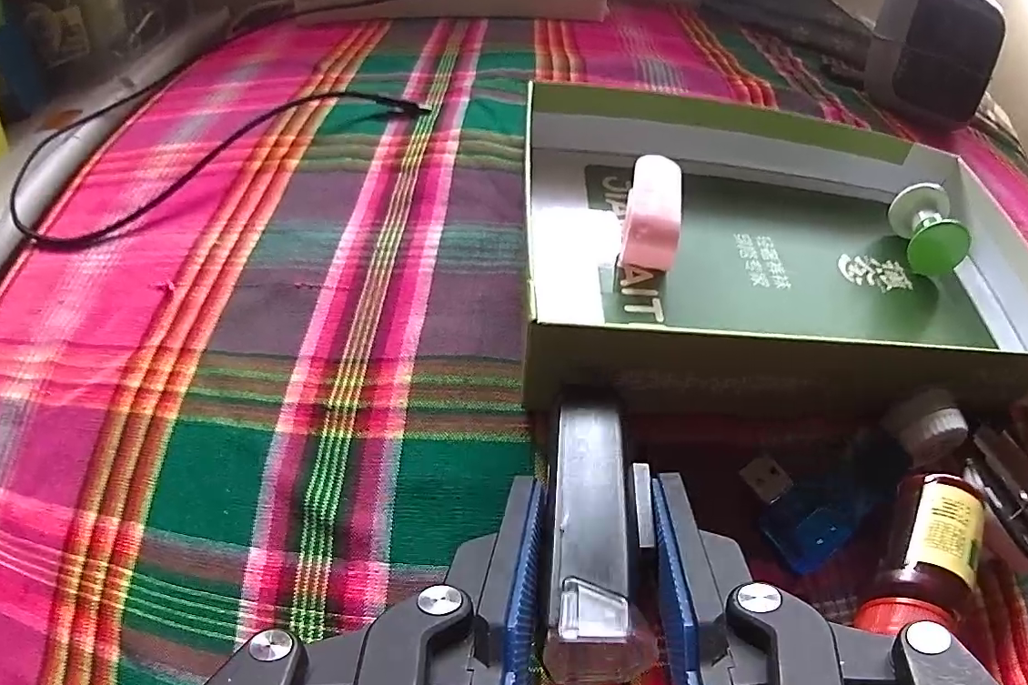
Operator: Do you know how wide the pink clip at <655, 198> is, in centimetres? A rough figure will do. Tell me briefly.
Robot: For the pink clip at <655, 198>, the width is 2 centimetres.
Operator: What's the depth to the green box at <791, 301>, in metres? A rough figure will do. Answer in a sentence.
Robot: Measured from the camera, the green box at <791, 301> is 0.20 metres away.
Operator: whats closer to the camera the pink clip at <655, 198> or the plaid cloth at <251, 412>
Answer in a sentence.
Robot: For the pink clip at <655, 198> versus the plaid cloth at <251, 412>, closer to the camera is the plaid cloth.
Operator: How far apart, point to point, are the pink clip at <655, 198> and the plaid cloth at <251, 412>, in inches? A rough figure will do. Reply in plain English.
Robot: Straight-line distance, the pink clip at <655, 198> to the plaid cloth at <251, 412>: 6 inches.
